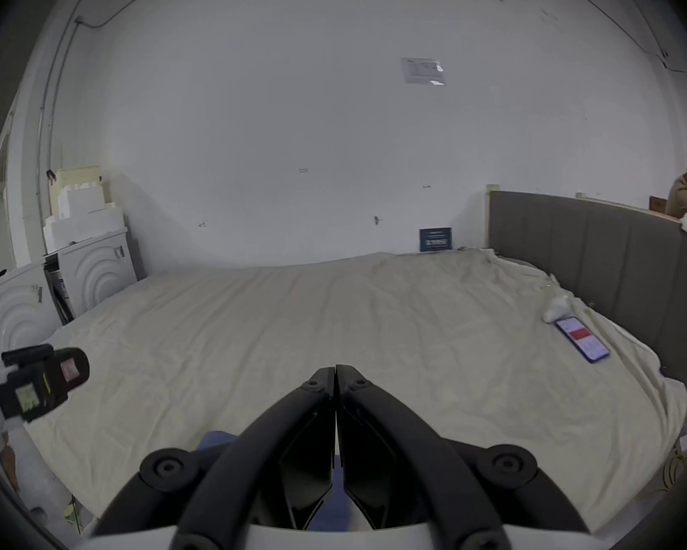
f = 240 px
**does the surface at (384, 328) sit closer to the lens than the surface at (460, 170) does
Write 1 for yes and 0 for no.**
1

**Depth to the surface at (215, 152), please. Answer in inches. Digits only.**
42.0

**How far into the scene is the surface at (442, 252), counting from the camera in inches? Digits only.**
44.5

**I wonder if the surface at (507, 322) is further away from the camera than the surface at (225, 81). Write 1 for yes and 0 for no.**
0

**distance from camera to the surface at (404, 402) in inches? Digits only.**
14.1

**The surface at (215, 152) to the surface at (507, 322), how far in inches? Digits only.**
57.9

